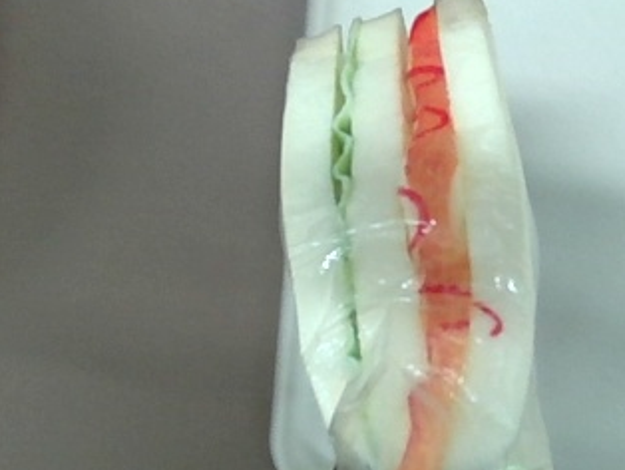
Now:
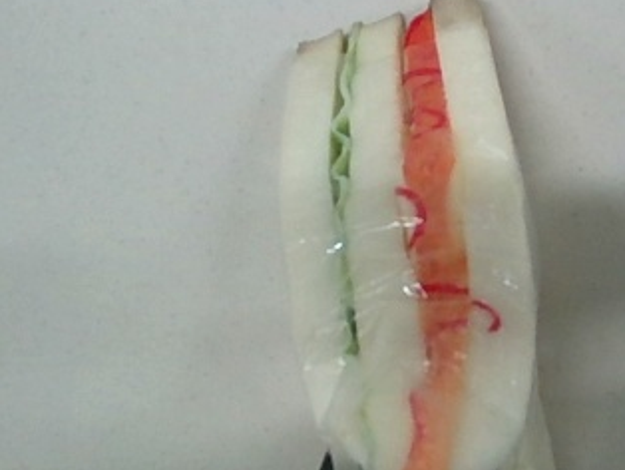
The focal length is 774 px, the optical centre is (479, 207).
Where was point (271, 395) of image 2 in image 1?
[555, 362]
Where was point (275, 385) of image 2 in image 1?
[560, 356]
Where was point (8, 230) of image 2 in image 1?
hidden
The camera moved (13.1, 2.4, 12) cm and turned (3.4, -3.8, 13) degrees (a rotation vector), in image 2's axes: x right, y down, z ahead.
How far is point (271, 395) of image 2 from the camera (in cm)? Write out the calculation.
Same point in image 1: (555, 362)
Lens distortion: small
With the camera's turn undone = (555, 362) rotated by (-3.4, 3.8, -13) degrees = (647, 384)
Disparity in x = 647 − 271 = 376 px
Pixels from centre = 647 − 479 = 168 px
Depth = (focal length × move right − pixels from centre × move ahead) / disparity = (774 × 13.1 − 168 × 12) / 376 = (10139.4 − 2016) / 376 = 8123.4 / 376 = 21.6 cm
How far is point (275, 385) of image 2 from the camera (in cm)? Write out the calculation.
Same point in image 1: (560, 356)
Lens distortion: small
With the camera's turn undone = (560, 356) rotated by (-3.4, 3.8, -13) degrees = (651, 377)
Disparity in x = 651 − 275 = 376 px
Pixels from centre = 651 − 479 = 172 px
Depth = (focal length × move right − pixels from centre × move ahead) / disparity = (774 × 13.1 − 172 × 12) / 376 = (10139.4 − 2064) / 376 = 8075.4 / 376 = 21.5 cm
